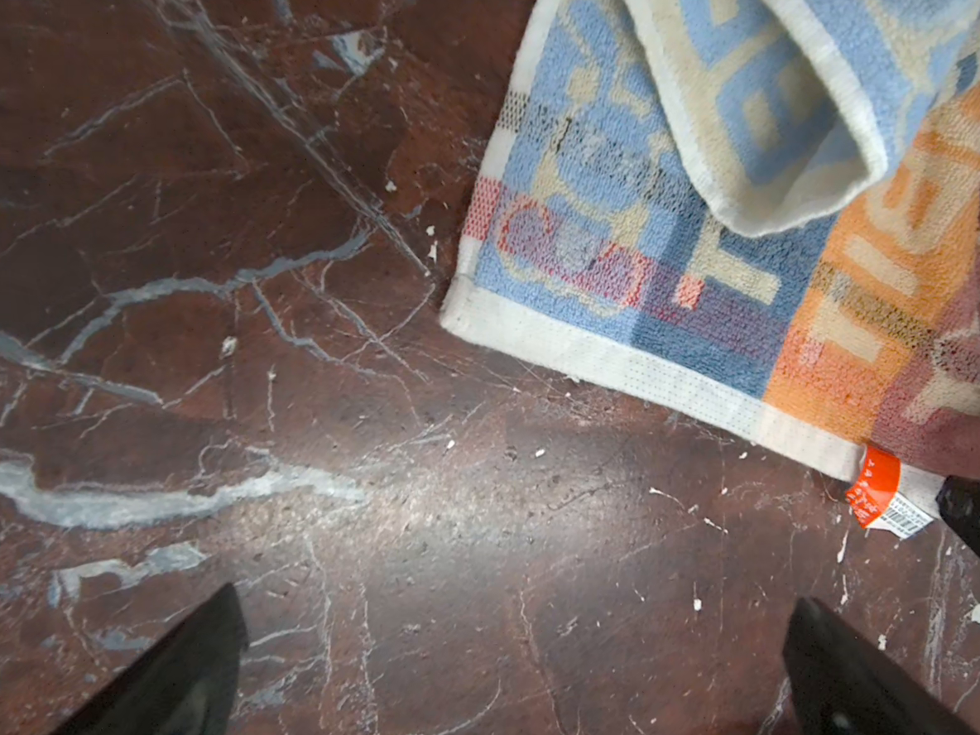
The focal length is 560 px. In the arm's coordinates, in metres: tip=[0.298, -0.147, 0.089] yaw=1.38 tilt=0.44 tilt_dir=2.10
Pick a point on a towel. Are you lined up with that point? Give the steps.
Towel: pixel (787, 199)
Going straight down, the gripper lands at: (416, 443)
Offset right in the image: about 0.109 m
Offset up in the image: about 0.068 m
Image right, in the arm's axes = (cos(yaw), sin(yaw)) = (cos(1.38), sin(1.38)) = (0.190, 0.982)
Image up, in the arm's axes = (-sin(yaw), cos(yaw)) = (-0.982, 0.190)
Move = offset right * image right + offset up * image up = 0.109 * (0.190, 0.982) + 0.068 * (-0.982, 0.190) = (-0.046, 0.120) m
Target = tip + move = (0.298, -0.147) + (-0.046, 0.120) = (0.252, -0.027) m
Length of the move = sqrt((-0.046)^2 + 0.120^2) = 0.129 m
Lined up (within 0.02 m)? 0.129 >= 0.02, so no
